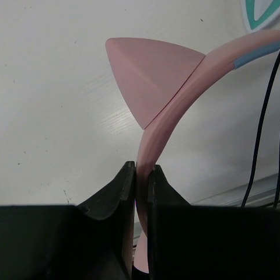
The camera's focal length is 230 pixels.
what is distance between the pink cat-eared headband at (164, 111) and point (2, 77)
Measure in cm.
Estimated: 34 centimeters.
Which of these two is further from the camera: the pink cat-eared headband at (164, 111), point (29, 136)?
My answer is point (29, 136).
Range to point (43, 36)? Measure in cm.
The camera is 32 centimeters from point (43, 36).
